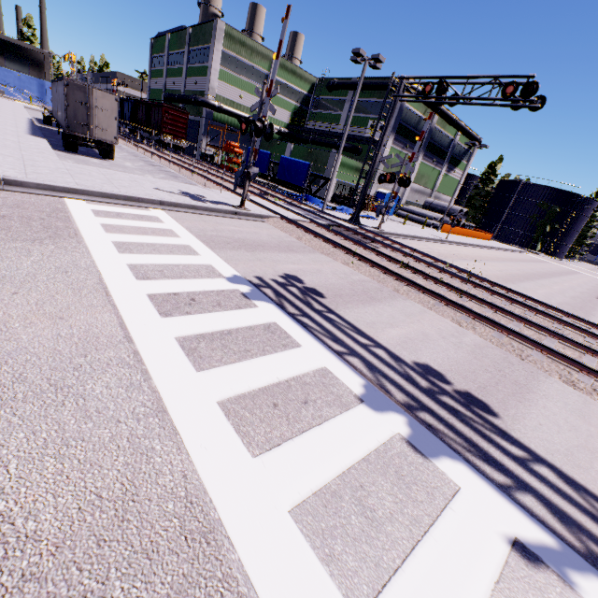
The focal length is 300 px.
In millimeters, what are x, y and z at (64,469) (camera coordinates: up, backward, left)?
(-1397, -2449, 1917)

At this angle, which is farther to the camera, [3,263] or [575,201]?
[575,201]

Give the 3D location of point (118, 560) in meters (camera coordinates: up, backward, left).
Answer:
(-1.78, -2.04, 1.23)

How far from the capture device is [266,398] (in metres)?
3.78

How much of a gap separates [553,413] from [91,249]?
9521 millimetres

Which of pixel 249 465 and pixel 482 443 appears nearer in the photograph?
pixel 249 465

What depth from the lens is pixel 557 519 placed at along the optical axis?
329 centimetres

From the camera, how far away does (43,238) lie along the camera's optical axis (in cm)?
622

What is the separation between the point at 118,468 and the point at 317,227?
14457 mm

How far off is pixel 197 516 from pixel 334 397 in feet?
7.24

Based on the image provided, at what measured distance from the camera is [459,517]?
3.01 m

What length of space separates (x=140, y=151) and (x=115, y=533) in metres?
32.6

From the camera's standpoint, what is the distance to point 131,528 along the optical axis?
221cm

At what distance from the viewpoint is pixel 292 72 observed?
41.8 metres

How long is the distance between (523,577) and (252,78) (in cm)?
4867

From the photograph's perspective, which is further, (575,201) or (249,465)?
(575,201)

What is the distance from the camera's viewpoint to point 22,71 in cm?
6488

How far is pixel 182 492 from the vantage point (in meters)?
2.53

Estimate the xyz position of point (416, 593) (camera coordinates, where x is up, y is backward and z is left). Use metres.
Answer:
(-2.29, -2.32, -0.91)

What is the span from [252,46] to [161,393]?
1855 inches

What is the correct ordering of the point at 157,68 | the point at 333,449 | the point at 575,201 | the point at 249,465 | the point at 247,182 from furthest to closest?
the point at 575,201, the point at 157,68, the point at 247,182, the point at 333,449, the point at 249,465

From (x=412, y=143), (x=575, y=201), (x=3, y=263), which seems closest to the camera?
(x=3, y=263)

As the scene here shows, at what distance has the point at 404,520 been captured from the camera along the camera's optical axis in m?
2.82
